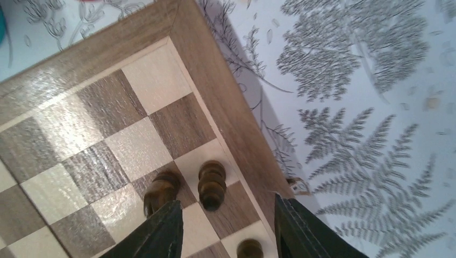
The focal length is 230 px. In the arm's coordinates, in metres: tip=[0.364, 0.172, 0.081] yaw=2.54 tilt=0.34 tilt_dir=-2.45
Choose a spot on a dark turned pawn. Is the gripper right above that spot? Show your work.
Dark turned pawn: at (213, 174)
Going straight down, the gripper lands at: (227, 181)
Offset right in the picture ≈ -0.009 m
Offset up in the picture ≈ 0.006 m
Picture right, in the arm's axes = (cos(yaw), sin(yaw)) = (cos(2.54), sin(2.54)) = (-0.824, 0.566)
Picture up, in the arm's axes = (-sin(yaw), cos(yaw)) = (-0.566, -0.824)
Move = offset right × picture right + offset up × picture up = -0.009 × (-0.824, 0.566) + 0.006 × (-0.566, -0.824) = (0.004, -0.010) m
Goal = tip + move = (0.364, 0.172) + (0.004, -0.010) = (0.368, 0.162) m
Length of the move = √(0.004² + (-0.010)²) = 0.011 m
Lined up (within 0.02 m)? 0.011 < 0.02, so yes
